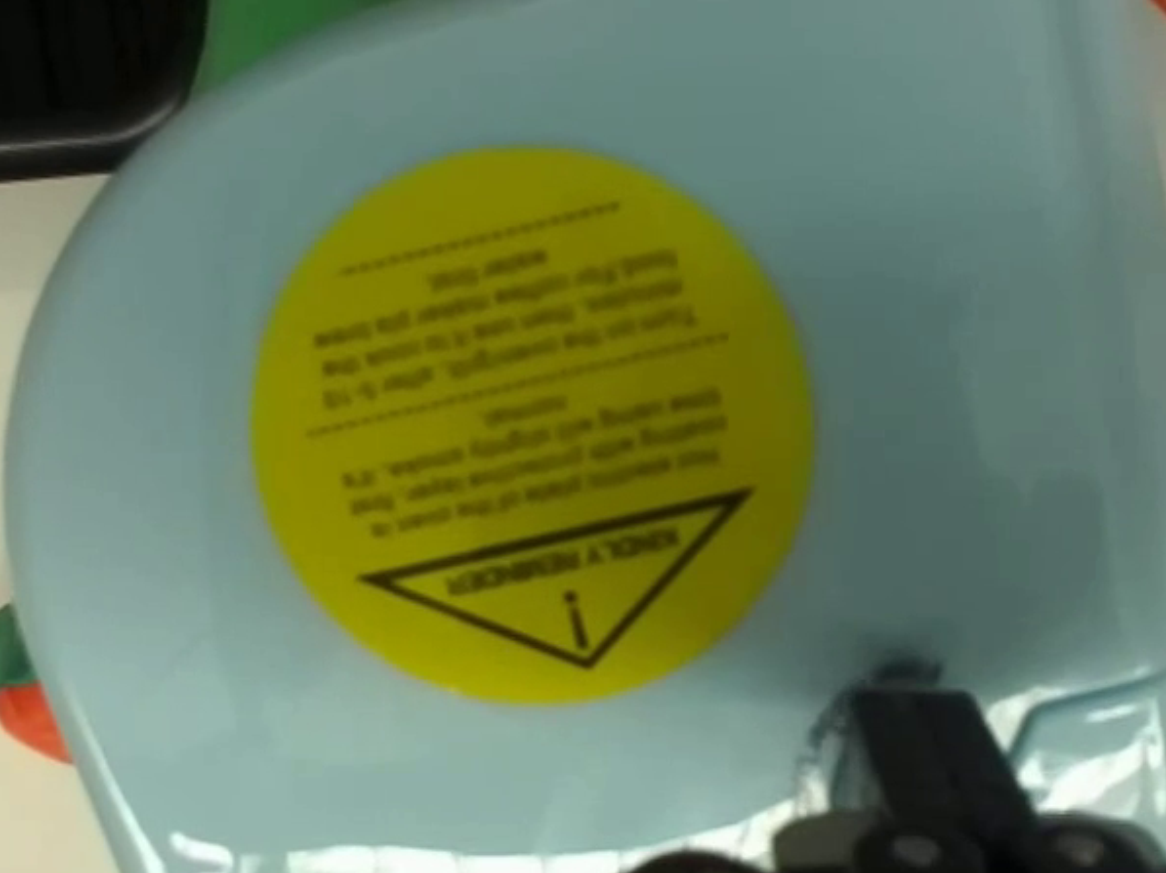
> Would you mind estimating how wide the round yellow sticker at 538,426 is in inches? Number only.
2.5
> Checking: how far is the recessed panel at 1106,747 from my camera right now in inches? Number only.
7.0
